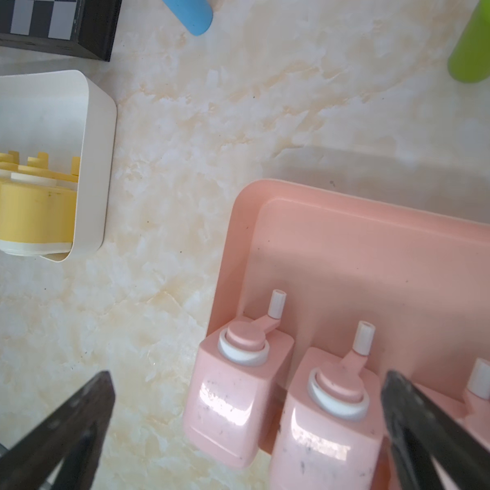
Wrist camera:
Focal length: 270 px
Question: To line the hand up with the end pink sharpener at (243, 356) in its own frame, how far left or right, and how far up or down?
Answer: You'd move 0.3 cm to the left and 5.4 cm down.

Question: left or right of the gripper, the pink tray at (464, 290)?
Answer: Should be right.

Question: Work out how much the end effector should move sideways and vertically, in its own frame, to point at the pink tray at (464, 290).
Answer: In the gripper's frame, pointing the fingers straight at the pink tray at (464, 290) calls for a shift of 14.9 cm to the right and 2.9 cm down.

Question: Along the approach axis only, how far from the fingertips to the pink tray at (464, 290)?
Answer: 9.2 cm ahead.

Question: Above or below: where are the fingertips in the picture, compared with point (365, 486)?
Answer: In the picture, the fingertips are above point (365, 486).

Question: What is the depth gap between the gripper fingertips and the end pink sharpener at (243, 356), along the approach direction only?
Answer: Close to 6.1 cm.

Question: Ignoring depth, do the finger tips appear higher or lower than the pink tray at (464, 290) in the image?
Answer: In the image, the finger tips appear lower than the pink tray at (464, 290).

